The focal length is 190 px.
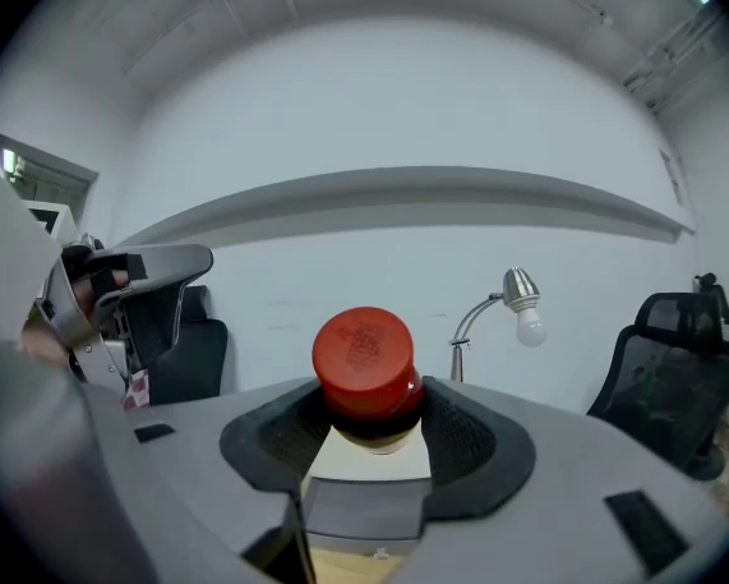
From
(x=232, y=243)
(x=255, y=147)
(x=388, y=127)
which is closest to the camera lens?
(x=388, y=127)

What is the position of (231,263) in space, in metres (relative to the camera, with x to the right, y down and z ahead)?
(-0.631, -0.128, 0.815)

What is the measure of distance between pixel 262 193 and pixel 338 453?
44.02 inches

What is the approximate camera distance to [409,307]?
28.46 inches

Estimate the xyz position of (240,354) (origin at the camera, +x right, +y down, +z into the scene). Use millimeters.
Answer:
(-585, 298, 813)

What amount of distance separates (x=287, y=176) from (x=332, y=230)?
0.871 ft

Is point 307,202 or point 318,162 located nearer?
point 318,162

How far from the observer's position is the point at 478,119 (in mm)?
521

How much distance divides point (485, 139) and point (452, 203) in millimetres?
285

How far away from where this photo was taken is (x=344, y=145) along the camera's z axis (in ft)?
1.910

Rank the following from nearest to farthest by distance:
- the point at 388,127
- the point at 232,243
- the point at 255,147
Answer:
the point at 388,127
the point at 255,147
the point at 232,243

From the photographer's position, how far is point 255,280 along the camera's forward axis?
798mm

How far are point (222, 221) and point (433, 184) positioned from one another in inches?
39.48

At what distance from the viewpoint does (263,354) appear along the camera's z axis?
2.612 feet

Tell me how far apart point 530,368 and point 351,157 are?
3.719 feet

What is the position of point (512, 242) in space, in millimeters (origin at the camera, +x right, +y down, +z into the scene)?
(626, -208, 673)

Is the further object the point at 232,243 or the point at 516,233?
the point at 232,243

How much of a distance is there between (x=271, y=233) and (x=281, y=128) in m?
0.449

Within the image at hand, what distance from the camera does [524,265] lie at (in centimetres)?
66.8

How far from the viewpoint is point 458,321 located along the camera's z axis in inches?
27.71

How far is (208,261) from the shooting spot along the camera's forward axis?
16.1 cm

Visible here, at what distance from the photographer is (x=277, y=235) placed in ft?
2.575

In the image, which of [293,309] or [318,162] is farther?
[293,309]
